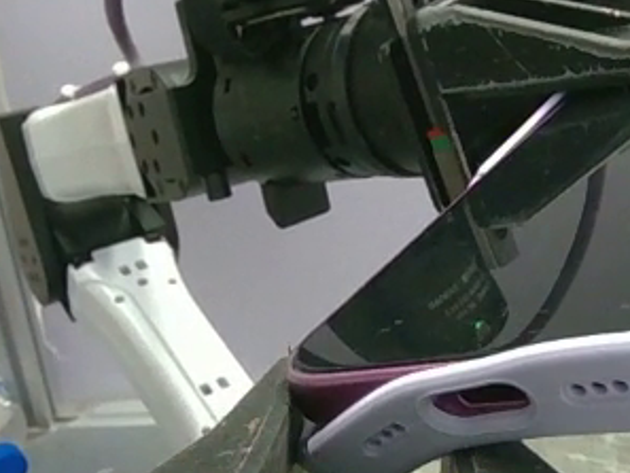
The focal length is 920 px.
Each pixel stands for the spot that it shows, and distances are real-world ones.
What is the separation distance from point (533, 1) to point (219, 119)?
143 millimetres

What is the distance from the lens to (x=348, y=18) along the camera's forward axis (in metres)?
0.298

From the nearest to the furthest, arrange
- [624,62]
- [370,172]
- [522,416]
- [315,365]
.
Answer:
[522,416], [315,365], [624,62], [370,172]

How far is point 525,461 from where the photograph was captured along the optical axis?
99mm

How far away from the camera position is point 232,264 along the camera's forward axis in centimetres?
77.0

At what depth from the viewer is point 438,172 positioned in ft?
0.820

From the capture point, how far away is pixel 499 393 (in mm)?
101

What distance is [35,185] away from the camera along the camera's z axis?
1.868 ft

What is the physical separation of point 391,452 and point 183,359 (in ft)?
1.394

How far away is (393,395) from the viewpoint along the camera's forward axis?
0.105m

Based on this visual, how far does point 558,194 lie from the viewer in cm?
14.3

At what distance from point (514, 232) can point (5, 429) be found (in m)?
0.671

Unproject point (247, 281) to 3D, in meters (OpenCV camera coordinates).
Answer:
(-0.054, 0.037, 0.774)

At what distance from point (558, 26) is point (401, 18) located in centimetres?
4.0

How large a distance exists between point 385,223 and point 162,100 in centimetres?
39.7

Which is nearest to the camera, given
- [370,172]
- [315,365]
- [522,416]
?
[522,416]

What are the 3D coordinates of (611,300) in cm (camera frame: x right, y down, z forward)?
(3.3, 0.7, 9.8)

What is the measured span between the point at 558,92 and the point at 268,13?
13.6cm

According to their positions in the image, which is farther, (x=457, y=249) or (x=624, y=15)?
(x=624, y=15)

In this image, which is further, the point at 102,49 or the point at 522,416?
the point at 102,49

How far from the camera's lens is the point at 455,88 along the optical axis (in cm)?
23.0

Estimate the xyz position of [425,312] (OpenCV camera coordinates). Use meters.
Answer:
(0.014, 0.010, 0.118)

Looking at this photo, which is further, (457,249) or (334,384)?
(457,249)
